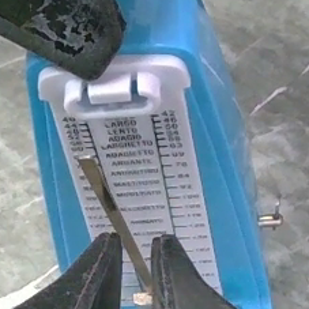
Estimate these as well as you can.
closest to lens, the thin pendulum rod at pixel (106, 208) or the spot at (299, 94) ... The thin pendulum rod at pixel (106, 208)
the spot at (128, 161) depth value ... 14.4 centimetres
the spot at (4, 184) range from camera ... 34.6 centimetres
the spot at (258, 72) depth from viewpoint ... 35.8 centimetres
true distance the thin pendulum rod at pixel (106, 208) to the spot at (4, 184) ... 20.4 centimetres
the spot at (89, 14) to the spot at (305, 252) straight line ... 22.1 centimetres
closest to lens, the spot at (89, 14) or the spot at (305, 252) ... The spot at (89, 14)
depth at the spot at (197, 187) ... 15.1 centimetres
